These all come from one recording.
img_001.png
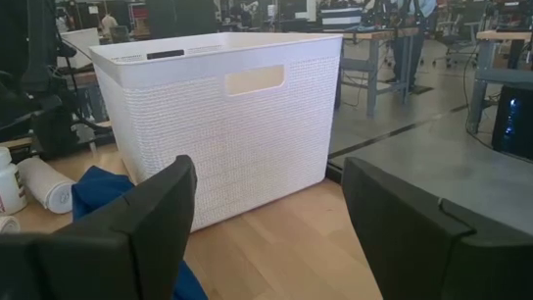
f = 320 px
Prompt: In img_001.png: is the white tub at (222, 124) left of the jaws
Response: Yep.

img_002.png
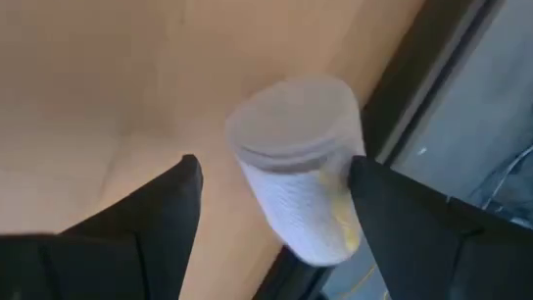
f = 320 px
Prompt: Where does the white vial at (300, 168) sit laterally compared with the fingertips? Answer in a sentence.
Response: Lining my fingers up with the white vial at (300, 168) takes a sideways move of 0.8 cm right.

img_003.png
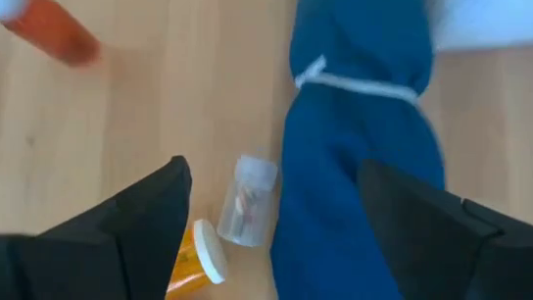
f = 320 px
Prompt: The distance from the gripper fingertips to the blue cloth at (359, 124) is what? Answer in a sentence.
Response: The blue cloth at (359, 124) lies roughly 9.7 cm from the fingertips.

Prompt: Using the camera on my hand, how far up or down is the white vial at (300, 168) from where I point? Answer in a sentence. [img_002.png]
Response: To bring the jaws onto the white vial at (300, 168) vertically in the wrist view, the gripper should travel 0.7 cm up.

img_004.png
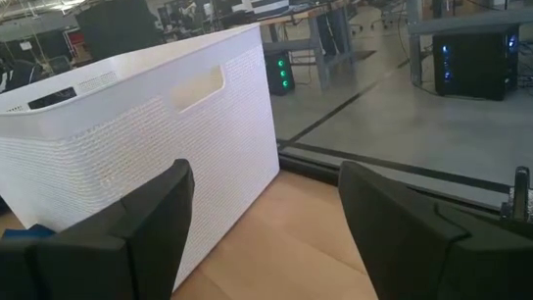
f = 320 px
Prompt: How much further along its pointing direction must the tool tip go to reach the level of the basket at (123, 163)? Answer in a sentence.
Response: The axial distance from the jaws to the basket at (123, 163) is 14.6 cm.

